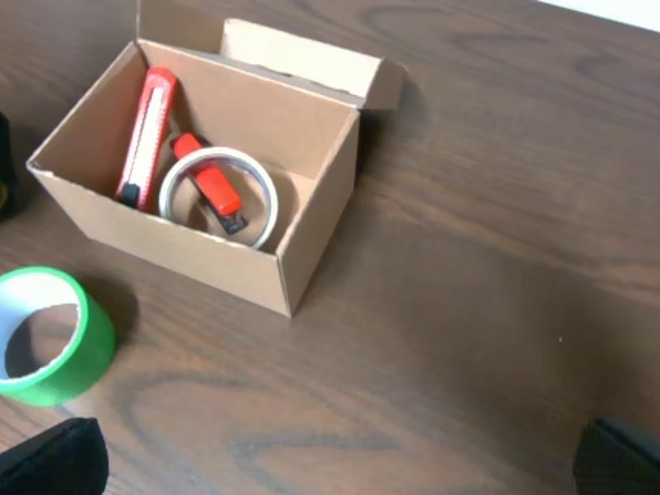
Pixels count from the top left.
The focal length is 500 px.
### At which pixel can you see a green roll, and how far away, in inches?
[22, 333], 15 inches

